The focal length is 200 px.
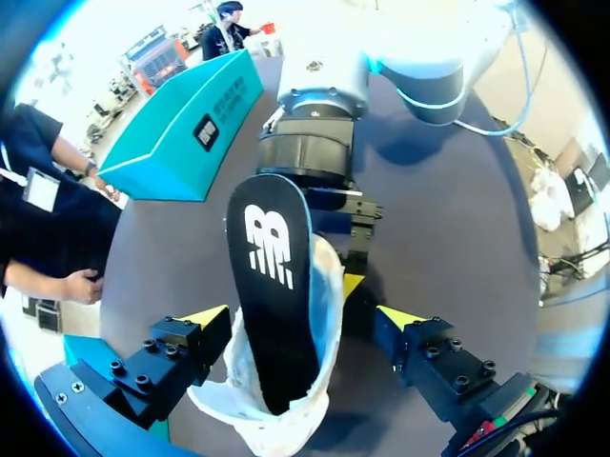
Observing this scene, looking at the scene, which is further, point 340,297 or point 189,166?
point 189,166

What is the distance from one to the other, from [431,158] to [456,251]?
16.4cm

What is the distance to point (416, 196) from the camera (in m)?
0.26

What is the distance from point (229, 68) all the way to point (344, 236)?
0.40m

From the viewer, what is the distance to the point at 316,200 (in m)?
0.18

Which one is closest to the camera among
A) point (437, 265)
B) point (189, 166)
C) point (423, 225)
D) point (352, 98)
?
point (352, 98)

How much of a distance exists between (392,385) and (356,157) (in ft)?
1.10

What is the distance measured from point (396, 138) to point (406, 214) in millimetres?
152

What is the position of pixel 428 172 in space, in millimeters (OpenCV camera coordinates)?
(201, -97, 269)

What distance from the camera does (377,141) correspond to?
306 mm

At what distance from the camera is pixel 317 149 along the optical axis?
117mm

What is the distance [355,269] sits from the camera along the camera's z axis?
0.614 feet

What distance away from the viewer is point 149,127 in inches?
15.07

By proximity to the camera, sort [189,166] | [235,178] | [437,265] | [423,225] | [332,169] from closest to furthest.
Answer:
[332,169] → [437,265] → [423,225] → [189,166] → [235,178]

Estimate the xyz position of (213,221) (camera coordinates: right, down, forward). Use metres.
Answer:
(-0.149, -0.019, 0.308)

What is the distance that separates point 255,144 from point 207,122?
0.346ft

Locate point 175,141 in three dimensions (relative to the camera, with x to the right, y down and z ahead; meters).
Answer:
(-0.190, -0.137, 0.233)

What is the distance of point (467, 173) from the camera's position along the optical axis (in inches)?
10.04

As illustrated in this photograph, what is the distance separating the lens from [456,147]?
0.28 meters

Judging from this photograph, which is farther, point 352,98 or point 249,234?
point 352,98

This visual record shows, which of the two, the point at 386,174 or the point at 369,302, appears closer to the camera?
the point at 369,302

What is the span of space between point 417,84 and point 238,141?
1.118ft

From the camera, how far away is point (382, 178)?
11.02 inches
